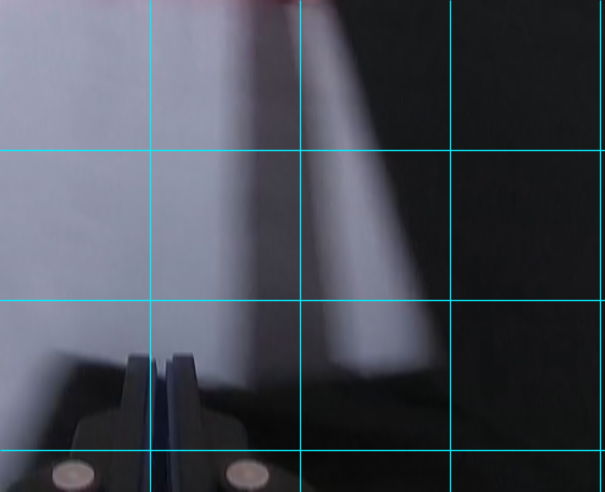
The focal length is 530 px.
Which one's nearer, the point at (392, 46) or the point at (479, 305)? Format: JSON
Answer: {"value": "point at (479, 305)"}
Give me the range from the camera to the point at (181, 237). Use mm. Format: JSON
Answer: {"value_mm": 196}
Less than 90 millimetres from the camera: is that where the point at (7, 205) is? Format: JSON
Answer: {"value": false}
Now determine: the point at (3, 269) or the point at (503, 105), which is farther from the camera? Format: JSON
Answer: {"value": "point at (503, 105)"}
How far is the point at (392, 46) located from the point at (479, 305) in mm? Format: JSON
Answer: {"value_mm": 166}
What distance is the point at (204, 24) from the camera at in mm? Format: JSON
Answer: {"value_mm": 264}
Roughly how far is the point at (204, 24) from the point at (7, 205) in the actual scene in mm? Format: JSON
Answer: {"value_mm": 148}
